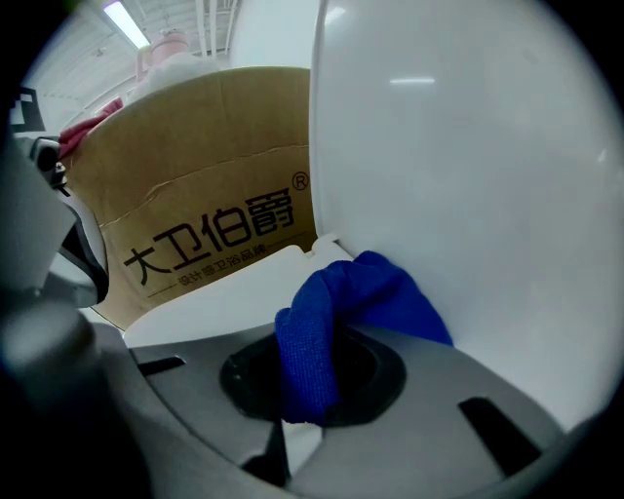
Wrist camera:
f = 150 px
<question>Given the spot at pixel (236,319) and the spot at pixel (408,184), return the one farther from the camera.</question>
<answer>the spot at pixel (236,319)</answer>
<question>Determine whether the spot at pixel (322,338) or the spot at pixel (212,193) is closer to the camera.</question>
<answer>the spot at pixel (322,338)</answer>
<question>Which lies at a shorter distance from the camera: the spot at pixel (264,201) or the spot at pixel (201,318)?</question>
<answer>the spot at pixel (201,318)</answer>
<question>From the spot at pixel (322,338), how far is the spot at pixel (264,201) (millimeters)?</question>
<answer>238 mm</answer>
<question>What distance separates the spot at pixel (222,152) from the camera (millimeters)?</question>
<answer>171 mm</answer>
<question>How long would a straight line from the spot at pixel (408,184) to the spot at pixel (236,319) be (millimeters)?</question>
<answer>188 mm</answer>
